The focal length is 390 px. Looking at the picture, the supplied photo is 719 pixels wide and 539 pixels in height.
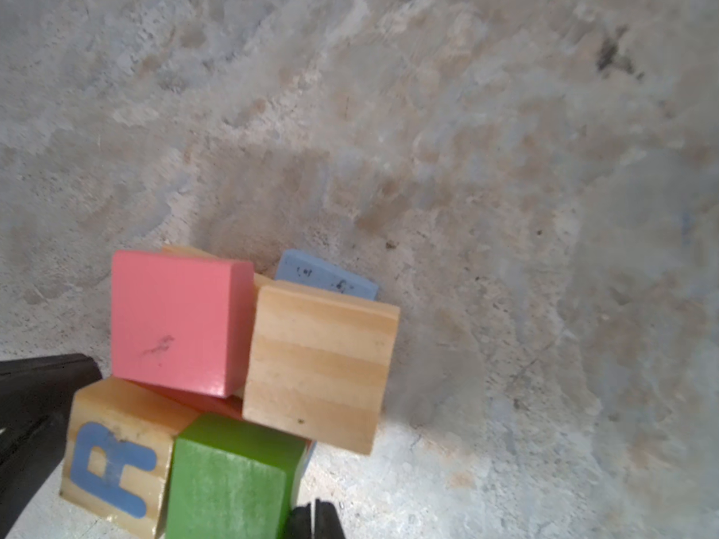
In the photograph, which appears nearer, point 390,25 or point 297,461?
point 297,461

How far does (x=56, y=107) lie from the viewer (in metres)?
0.132

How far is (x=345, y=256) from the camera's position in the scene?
0.124 meters

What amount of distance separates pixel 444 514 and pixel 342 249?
0.286ft

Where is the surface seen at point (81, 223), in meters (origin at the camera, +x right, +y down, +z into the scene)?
(-0.103, -0.016, 0.133)

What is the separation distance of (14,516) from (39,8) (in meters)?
0.156

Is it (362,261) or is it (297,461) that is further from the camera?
(362,261)

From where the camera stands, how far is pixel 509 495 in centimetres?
12.2

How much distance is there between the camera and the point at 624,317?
117mm

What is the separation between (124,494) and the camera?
8.7cm

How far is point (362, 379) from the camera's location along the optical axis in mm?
80

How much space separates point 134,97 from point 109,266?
0.182 feet

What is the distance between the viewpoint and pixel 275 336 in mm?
81

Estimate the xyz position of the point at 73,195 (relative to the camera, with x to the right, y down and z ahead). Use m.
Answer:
(-0.105, -0.025, 0.133)

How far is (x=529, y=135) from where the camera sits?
4.62 inches

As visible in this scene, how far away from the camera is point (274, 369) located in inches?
3.21

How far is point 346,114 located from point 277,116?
0.022 meters

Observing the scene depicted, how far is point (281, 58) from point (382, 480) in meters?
0.130

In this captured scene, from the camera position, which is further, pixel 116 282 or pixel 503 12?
pixel 503 12

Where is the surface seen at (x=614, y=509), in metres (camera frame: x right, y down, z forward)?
(0.075, 0.067, 0.119)
